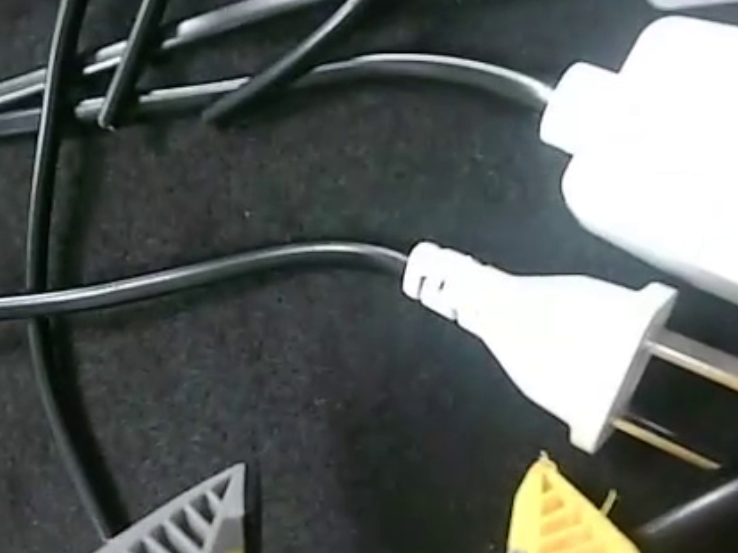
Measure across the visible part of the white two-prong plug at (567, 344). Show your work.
Physical size ≈ 2.0 cm
Edge pixels: (524, 395), (620, 285)
Size in pixels = √((620 - 524)² + (395 - 285)²) = 146 px
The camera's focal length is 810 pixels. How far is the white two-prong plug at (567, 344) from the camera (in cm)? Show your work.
Distance = focal length · physical size / size in pixels = 810 · 2.0 / 146 = 11.1 cm
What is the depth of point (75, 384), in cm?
15.9
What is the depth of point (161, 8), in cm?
15.2
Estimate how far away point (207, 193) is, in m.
0.150
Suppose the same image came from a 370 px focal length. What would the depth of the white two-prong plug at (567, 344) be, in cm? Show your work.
Distance = focal length · physical size / size in pixels = 370 · 2.0 / 146 = 5.1 cm
